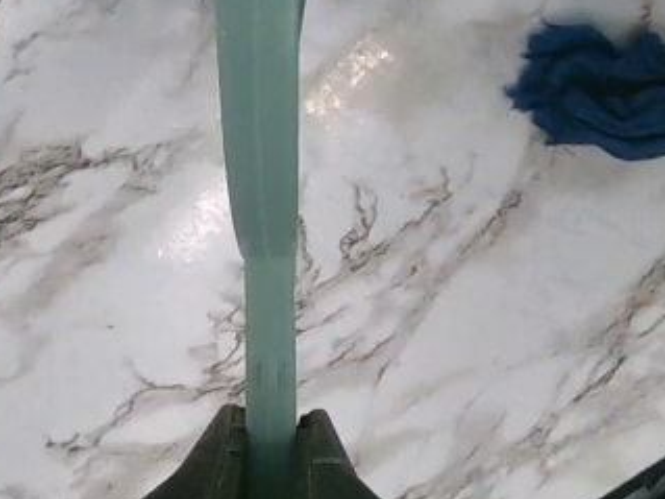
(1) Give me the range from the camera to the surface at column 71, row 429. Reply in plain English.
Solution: 13.2 inches, roughly.
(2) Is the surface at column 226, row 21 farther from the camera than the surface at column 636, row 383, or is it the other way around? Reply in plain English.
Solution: The surface at column 636, row 383 is the farther one.
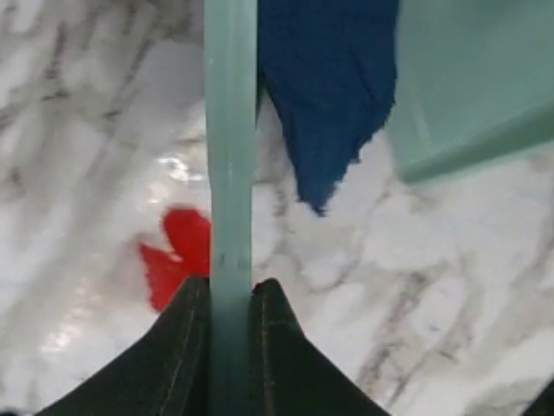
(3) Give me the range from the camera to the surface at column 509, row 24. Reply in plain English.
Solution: 11.6 inches, roughly.
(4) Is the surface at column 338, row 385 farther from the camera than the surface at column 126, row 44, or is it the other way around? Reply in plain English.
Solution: The surface at column 126, row 44 is the farther one.
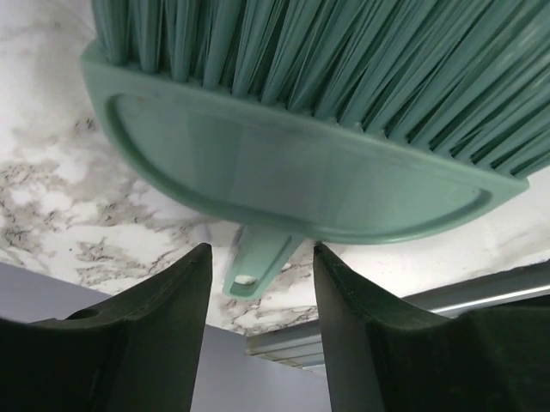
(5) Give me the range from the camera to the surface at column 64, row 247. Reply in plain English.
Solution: 6.7 inches, roughly.
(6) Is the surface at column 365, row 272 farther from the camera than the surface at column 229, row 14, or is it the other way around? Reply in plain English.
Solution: The surface at column 365, row 272 is the farther one.
